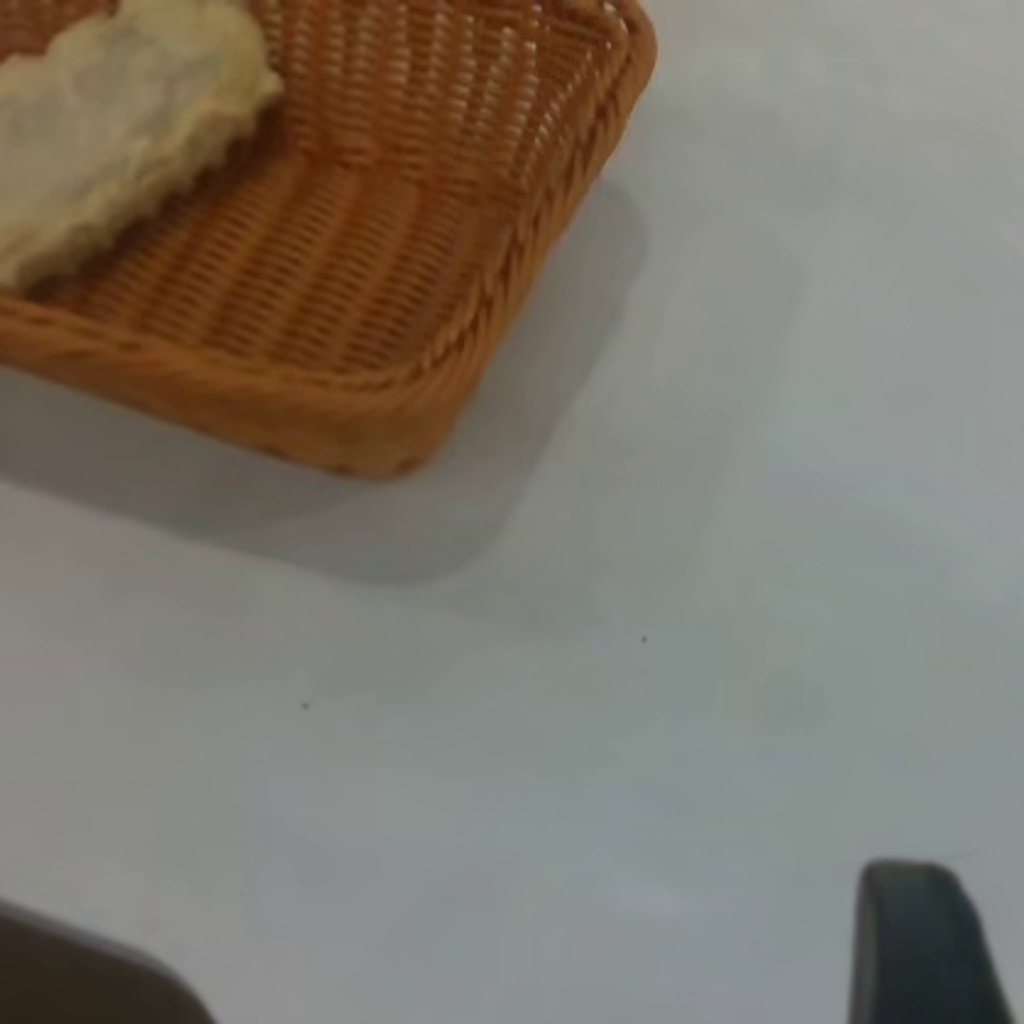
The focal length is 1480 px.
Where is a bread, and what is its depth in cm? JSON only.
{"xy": [76, 135], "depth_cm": 48.6}
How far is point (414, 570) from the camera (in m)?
0.48
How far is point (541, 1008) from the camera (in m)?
0.41
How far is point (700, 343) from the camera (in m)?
0.54
